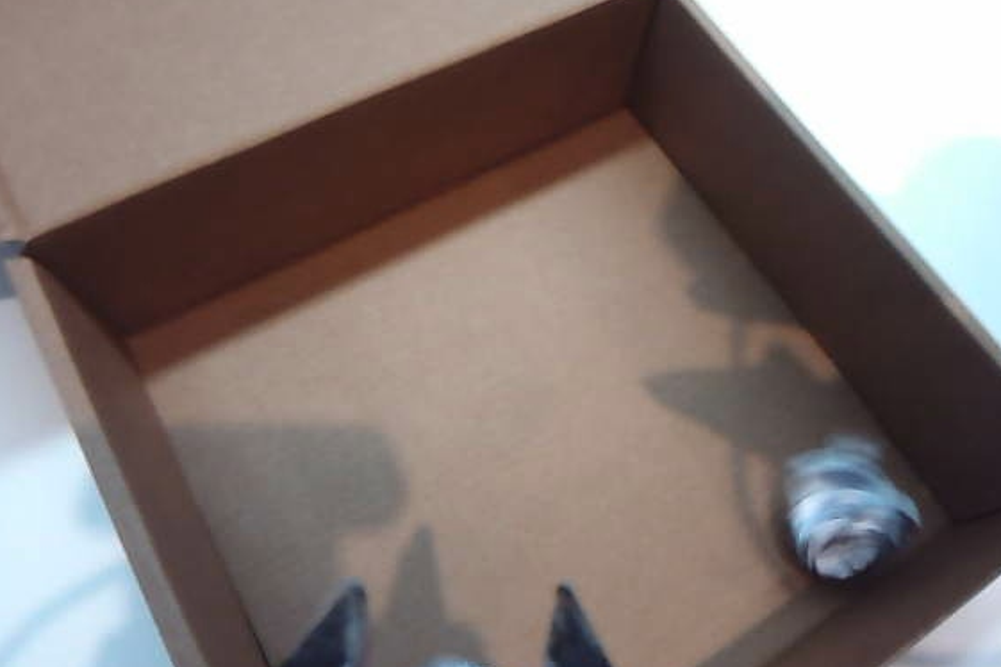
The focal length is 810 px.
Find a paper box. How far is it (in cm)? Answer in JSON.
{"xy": [446, 286], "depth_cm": 27.3}
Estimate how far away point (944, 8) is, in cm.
35.0
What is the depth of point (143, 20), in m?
0.227
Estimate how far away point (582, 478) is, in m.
0.251
